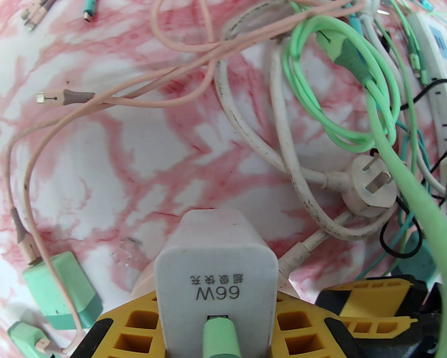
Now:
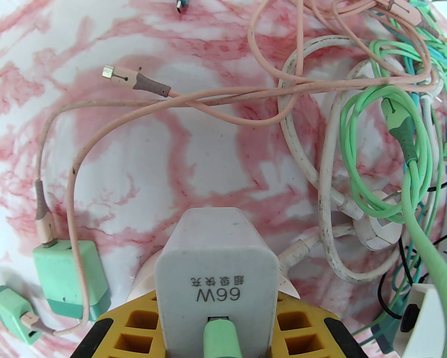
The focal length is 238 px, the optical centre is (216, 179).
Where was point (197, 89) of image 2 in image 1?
[117, 81]
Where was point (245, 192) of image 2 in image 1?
[189, 161]
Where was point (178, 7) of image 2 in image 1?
[86, 18]
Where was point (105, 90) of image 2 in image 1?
[46, 112]
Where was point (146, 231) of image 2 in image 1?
[109, 227]
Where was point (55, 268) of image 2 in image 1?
[41, 283]
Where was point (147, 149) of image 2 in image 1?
[89, 150]
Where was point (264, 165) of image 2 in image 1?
[200, 128]
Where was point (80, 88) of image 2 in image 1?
[27, 118]
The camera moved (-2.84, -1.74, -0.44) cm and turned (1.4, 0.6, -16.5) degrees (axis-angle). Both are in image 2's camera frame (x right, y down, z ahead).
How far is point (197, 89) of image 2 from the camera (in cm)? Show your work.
Same point in image 1: (117, 81)
Lens distortion: too large to triangulate
Estimated depth ≈ 12.0 cm
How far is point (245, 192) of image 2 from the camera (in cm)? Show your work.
Same point in image 1: (189, 161)
Lens distortion: small
Corrected for the turn = (189, 161) rotated by (-1.4, -0.6, 16.5) degrees = (192, 159)
Shift in x = 192 - 245 = -53 px
Pixels from centre = 192 - 216 = -24 px
Depth = (focal length × move right - pixels from centre × move ahead) / shift = (238 × (-2.84) - (-24) × (-0.44)) / (-53) = (-675.92 - 10.56) / (-53) = -686.48 / (-53) = 13.0 cm
